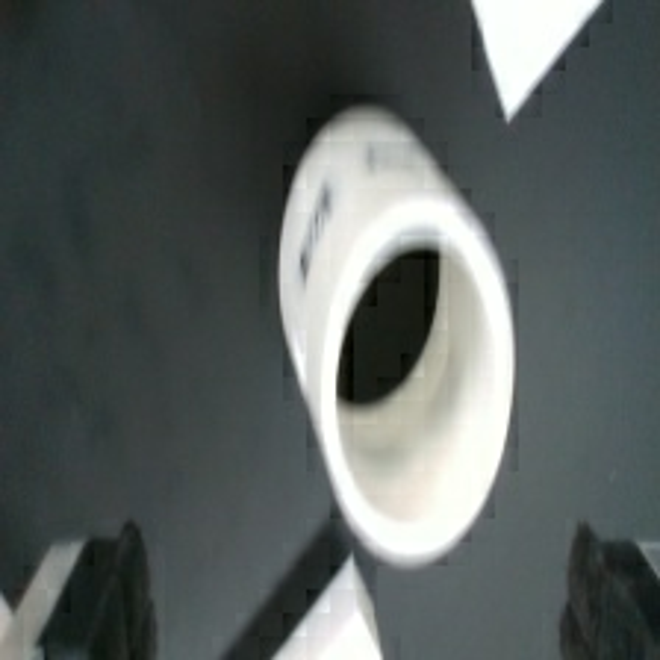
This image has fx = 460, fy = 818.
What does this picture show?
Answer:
A white, hollow tube-shaped piece with dark printed markings sits on a dark grey surface, with parts of a gripper at the lower corners.
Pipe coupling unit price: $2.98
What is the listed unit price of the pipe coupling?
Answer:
The listed unit price is $2.98.
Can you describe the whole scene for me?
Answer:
A short white cylindrical piece with an open end faces the camera against a dark grey surface. Pointed white shapes appear at the top right and bottom of the view, and a dark strip runs near the bottom one. Dark gripper fingers are partly visible in the two lower corners, and the image is rather blurry.
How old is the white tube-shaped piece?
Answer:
I can't tell its age from the photo.
How much distance lies between the point at <399, 331> and the surface at <484, 372>, point to point? Answer in centimeters. A rough figure will do. Just the number.
Answer:
7
Tell me how much more distant the surface at <425, 139> is than the surface at <484, 372>. Answer in centimeters. A rough figure will do. Just the number.
Answer:
5
